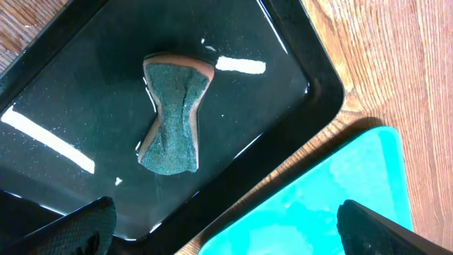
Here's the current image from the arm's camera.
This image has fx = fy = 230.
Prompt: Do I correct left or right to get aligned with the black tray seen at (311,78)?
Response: Right, I think.

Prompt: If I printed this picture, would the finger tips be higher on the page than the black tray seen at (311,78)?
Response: No.

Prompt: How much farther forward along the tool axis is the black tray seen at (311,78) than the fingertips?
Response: About 145 millimeters along the axis.

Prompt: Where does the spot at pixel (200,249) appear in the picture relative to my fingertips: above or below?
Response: The spot at pixel (200,249) appears below the fingertips in the picture.

